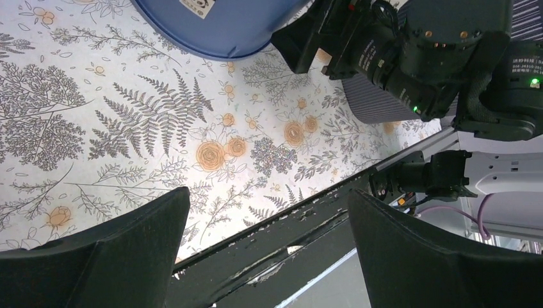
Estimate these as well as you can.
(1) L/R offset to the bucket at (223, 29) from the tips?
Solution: Maybe 2.2 inches to the left.
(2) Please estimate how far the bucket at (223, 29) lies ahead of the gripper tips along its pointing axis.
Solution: Something like 9.4 inches.
